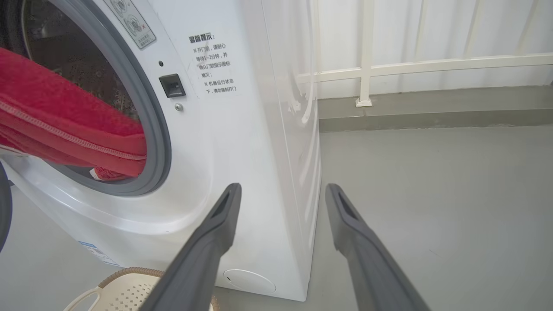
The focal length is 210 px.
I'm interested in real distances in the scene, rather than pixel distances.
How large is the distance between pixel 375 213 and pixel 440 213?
0.170m

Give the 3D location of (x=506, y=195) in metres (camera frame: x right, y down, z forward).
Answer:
(0.669, 0.061, 0.581)

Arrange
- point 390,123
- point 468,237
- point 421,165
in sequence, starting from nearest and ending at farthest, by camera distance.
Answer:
point 468,237 < point 421,165 < point 390,123

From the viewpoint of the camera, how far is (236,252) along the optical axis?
362 millimetres

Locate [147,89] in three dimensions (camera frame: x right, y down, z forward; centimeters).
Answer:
(-14.1, -9.3, 22.7)

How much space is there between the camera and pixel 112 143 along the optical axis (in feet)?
0.915

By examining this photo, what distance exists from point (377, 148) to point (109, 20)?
0.899m

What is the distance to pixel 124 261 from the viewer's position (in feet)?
1.784

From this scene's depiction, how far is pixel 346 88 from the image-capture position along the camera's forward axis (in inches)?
44.09

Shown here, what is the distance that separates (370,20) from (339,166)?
0.623 m

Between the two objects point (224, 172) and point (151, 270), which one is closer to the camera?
point (224, 172)

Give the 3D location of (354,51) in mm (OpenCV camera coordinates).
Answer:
(369, -580, 982)

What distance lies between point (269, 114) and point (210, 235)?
0.500 feet

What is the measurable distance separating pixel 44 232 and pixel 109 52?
1053 millimetres

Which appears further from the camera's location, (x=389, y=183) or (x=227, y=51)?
(x=389, y=183)

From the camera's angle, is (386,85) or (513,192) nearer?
(513,192)

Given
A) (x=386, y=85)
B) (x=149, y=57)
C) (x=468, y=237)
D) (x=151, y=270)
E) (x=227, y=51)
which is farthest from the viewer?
(x=386, y=85)

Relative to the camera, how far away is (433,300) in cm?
42.1

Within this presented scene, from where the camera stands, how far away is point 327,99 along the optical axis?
3.927 ft

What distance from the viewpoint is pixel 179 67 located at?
0.656 feet

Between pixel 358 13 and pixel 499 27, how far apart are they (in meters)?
0.572

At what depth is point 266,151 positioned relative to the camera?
0.705 ft

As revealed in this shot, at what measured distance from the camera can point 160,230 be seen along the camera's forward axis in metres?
0.383
